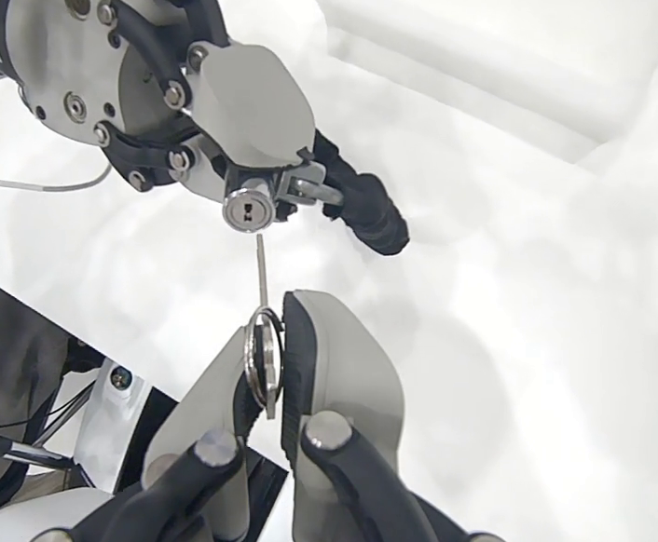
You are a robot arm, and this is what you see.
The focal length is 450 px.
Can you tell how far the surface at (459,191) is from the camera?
40.3 centimeters
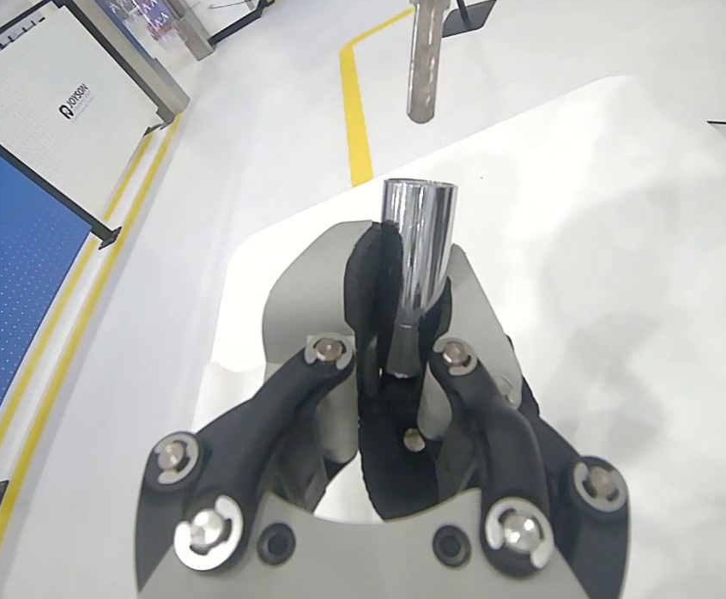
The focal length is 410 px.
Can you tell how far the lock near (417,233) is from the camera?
10.4 centimeters
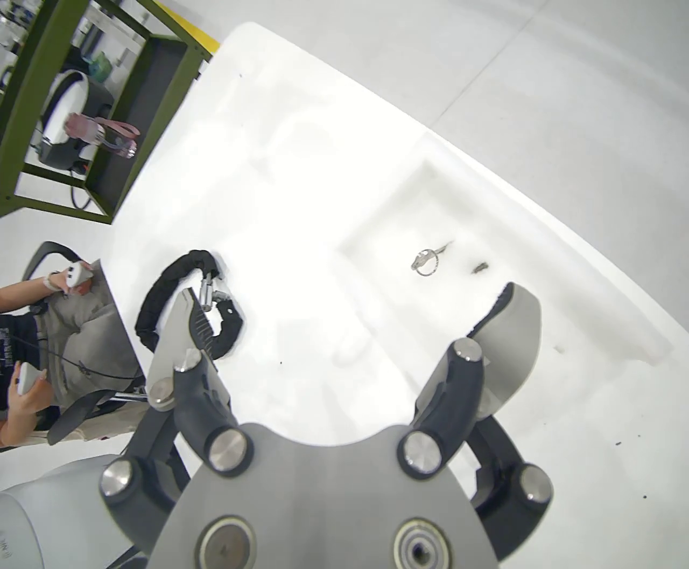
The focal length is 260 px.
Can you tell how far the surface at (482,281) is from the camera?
23.5 centimeters
